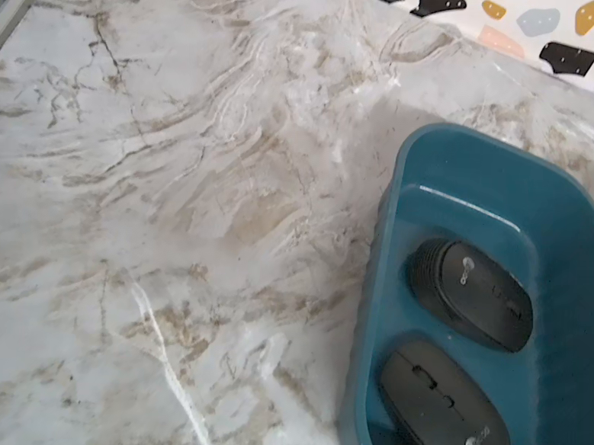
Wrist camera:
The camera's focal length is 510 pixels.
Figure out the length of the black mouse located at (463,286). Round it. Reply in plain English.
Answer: Taking its longest dimension, the black mouse located at (463,286) measures about 10cm.
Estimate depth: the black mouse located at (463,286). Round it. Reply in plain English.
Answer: The estimated depth of the black mouse located at (463,286) from the camera is 36cm.
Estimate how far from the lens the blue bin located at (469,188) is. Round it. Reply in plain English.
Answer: From the viewpoint of this photo, the blue bin located at (469,188) is 40cm away.
